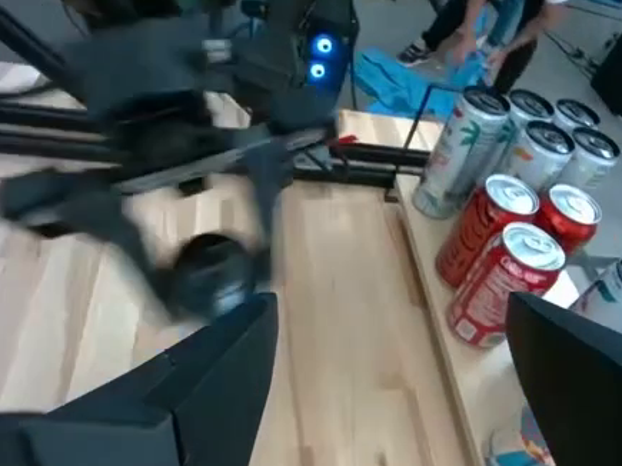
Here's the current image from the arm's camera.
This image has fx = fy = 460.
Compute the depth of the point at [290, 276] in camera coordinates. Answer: Roughly 52.4 centimetres from the viewpoint.
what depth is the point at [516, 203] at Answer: The depth is 41.6 centimetres.
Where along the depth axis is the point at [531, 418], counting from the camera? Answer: That's 32.0 centimetres.
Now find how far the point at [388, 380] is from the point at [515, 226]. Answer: It's about 19.5 centimetres.
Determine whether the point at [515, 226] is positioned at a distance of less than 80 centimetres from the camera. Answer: Yes.
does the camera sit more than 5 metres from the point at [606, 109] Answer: No.
